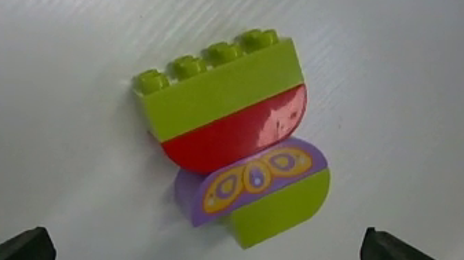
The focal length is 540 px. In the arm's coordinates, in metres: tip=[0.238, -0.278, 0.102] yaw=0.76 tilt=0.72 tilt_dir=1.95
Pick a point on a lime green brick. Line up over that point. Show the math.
Lime green brick: at (238, 74)
Spot straight below the gripper: (147, 172)
Gap right in the image ≈ 0.031 m
Gap up in the image ≈ 0.042 m
Image right, in the arm's axes = (cos(yaw), sin(yaw)) = (cos(0.76), sin(0.76)) = (0.725, 0.689)
Image up, in the arm's axes = (-sin(yaw), cos(yaw)) = (-0.689, 0.725)
Move = gap right × image right + gap up × image up = 0.031 × (0.725, 0.689) + 0.042 × (-0.689, 0.725) = (-0.006, 0.052) m
New position = tip + move = (0.238, -0.278) + (-0.006, 0.052) = (0.232, -0.226) m
Distance to move = √((-0.006)² + 0.052²) = 0.052 m
Already lined up (within 0.02 m)? 0.052 ≥ 0.02, so no
